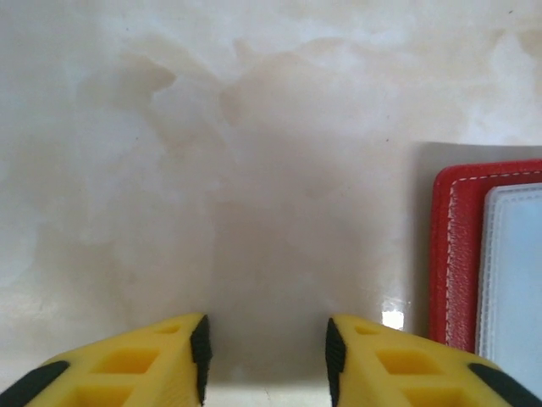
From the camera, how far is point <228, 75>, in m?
0.081
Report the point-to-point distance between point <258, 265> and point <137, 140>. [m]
0.045
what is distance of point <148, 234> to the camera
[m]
0.088
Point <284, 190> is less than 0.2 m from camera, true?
yes
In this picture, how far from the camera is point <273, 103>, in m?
0.083
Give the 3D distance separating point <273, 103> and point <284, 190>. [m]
0.022
